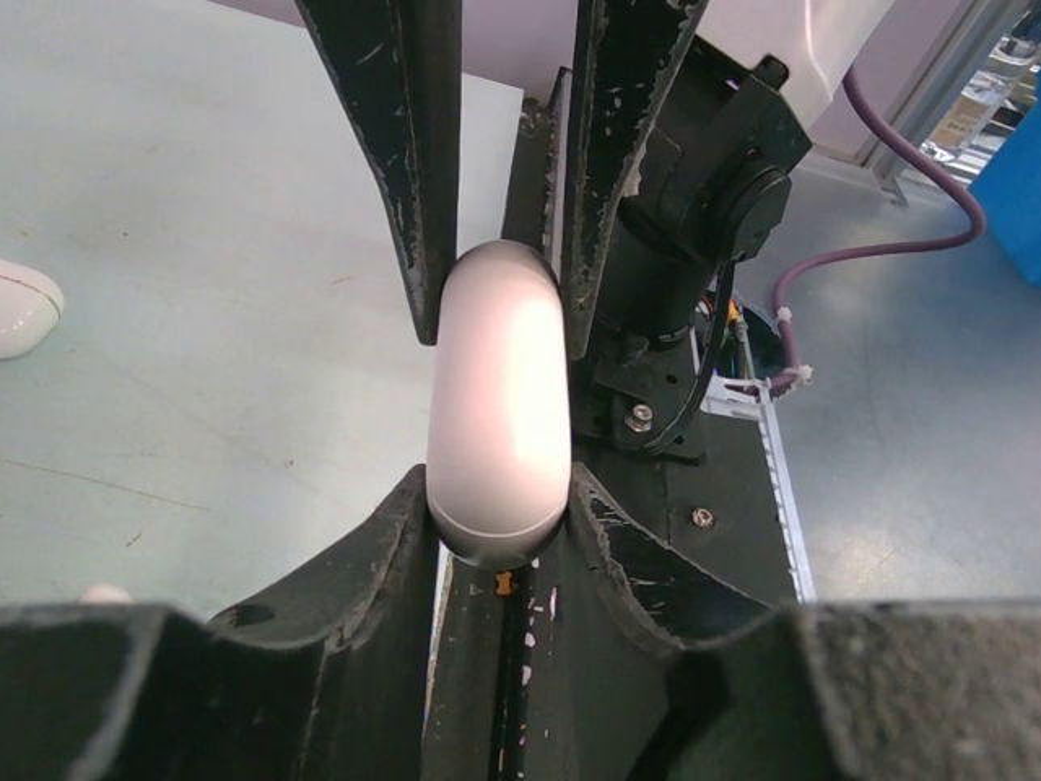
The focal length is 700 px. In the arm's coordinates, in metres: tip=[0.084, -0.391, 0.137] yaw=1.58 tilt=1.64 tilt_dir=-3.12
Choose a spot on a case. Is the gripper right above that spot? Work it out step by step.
Case: pixel (498, 401)
Spot straight below the gripper: (499, 475)
Gap right in the image: about -0.008 m
Gap up in the image: about -0.011 m (measured in the arm's xy plane; from this camera angle, the point appears above the landing spot)
Image right, in the arm's axes = (cos(yaw), sin(yaw)) = (cos(1.58), sin(1.58)) = (-0.009, 1.000)
Image up, in the arm's axes = (-sin(yaw), cos(yaw)) = (-1.000, -0.009)
Move = gap right * image right + gap up * image up = -0.008 * (-0.009, 1.000) + (-0.011) * (-1.000, -0.009) = (0.011, -0.008) m
Target = tip + move = (0.084, -0.391) + (0.011, -0.008) = (0.095, -0.399) m
Length of the move = sqrt(0.011^2 + (-0.008)^2) = 0.014 m
Lined up (within 0.02 m)? 0.014 < 0.02, so yes
